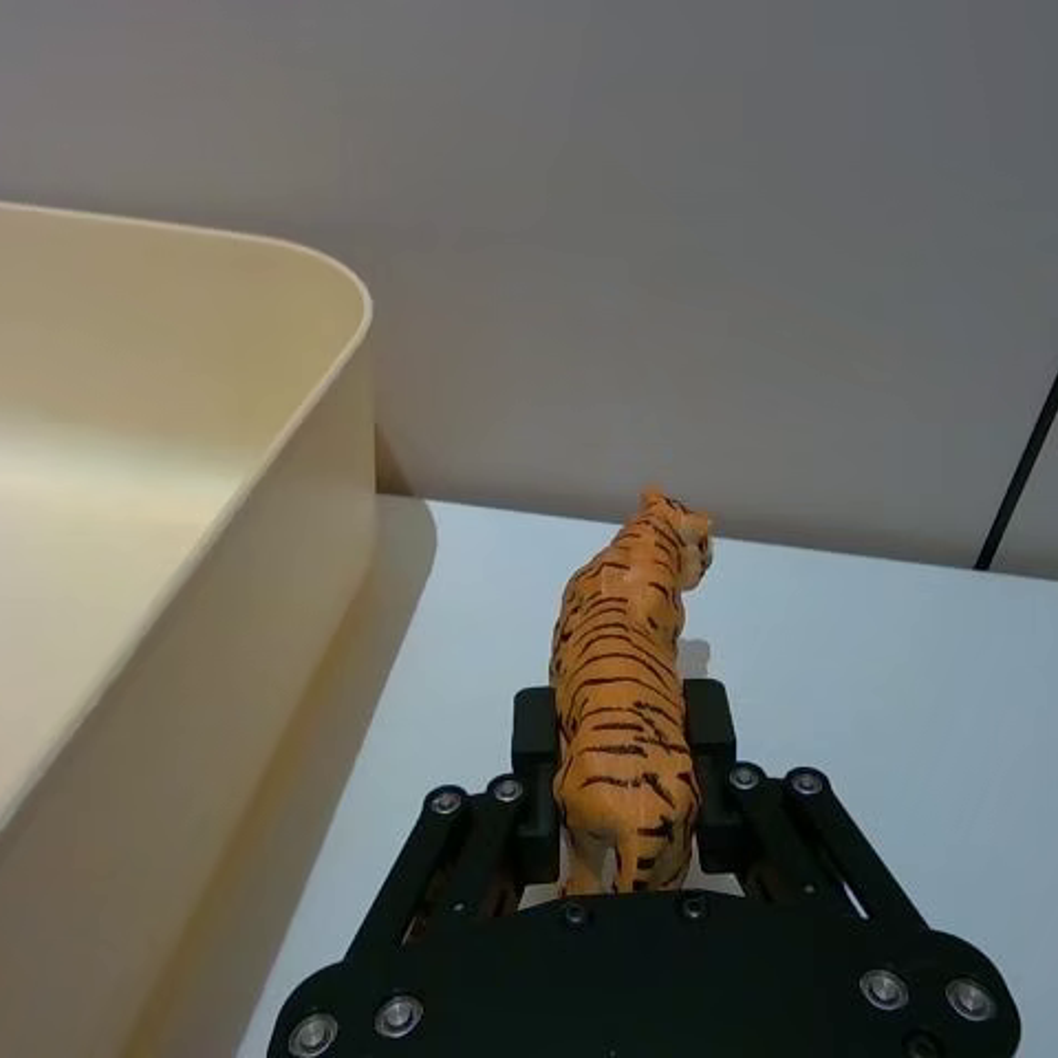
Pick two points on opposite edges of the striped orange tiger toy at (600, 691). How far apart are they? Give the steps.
Actual size ≈ 2.5 cm
Edge pixels: (553, 689), (682, 695)
Size in pixels = sqrt((682 - 553)^2 + (695 - 689)^2) = 129 px
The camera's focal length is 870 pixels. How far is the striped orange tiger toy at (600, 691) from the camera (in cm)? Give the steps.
Distance = focal length * actual size / size in pixels = 870 * 2.5 / 129 = 16.9 cm
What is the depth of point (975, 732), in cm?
23.2
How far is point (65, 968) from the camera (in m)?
0.125
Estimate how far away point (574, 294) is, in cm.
25.3
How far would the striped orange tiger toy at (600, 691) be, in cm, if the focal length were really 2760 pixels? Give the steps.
Distance = focal length * actual size / size in pixels = 2760 * 2.5 / 129 = 53.5 cm
